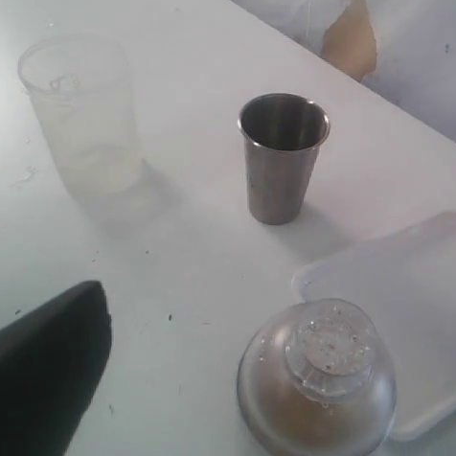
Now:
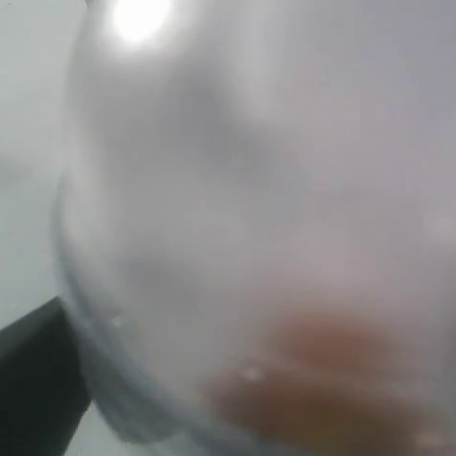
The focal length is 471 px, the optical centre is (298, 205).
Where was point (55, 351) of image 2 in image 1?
on the gripper
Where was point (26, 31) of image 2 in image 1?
[184, 51]
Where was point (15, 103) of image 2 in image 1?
[176, 137]
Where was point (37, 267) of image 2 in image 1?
[185, 285]
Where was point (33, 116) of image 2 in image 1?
[186, 153]
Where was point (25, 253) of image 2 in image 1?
[179, 273]
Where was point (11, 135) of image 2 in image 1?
[172, 169]
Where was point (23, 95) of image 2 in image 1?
[181, 129]
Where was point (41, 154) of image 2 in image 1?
[190, 192]
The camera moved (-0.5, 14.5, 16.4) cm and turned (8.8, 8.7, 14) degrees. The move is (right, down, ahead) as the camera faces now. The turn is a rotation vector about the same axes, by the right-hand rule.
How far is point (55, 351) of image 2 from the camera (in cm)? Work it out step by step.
Match in image 1: it moves with the camera, so can't triangulate
Estimated depth ≈ 9.5 cm
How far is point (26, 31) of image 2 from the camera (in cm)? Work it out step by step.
Match in image 1: (184, 51)
Lens distortion: small
With the camera's turn undone = (184, 51) rotated by (-8.8, -8.7, -14) degrees = (84, 162)
Shift in y = 162 - 31 = 131 px
Pixels from centre = 162 - 205 = -43 px
Depth = (focal length * move down - pixels from centre * move ahead) / shift = (471 * 14.5 - (-43) * 16.4) / 131 = (6829.5 - (-705.2)) / 131 = 7534.7 / 131 = 57.5 cm
